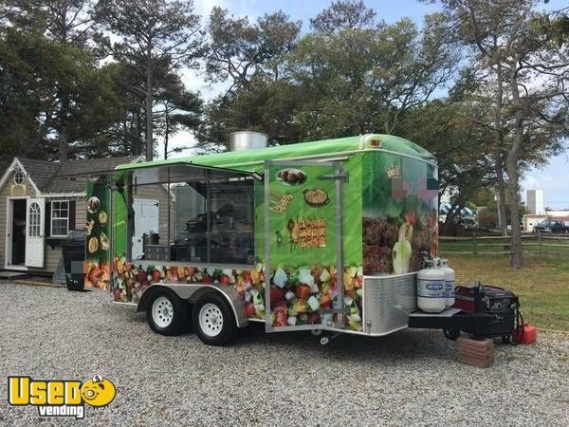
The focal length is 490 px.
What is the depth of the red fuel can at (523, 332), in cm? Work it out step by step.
Edge pixels: (512, 334), (537, 334)
Real size ~ 31.0 cm
Apparent size = 537 - 512 = 25 px
Distance = focal length * real size / apparent size = 490 * 31.0 / 25 = 607.6 cm
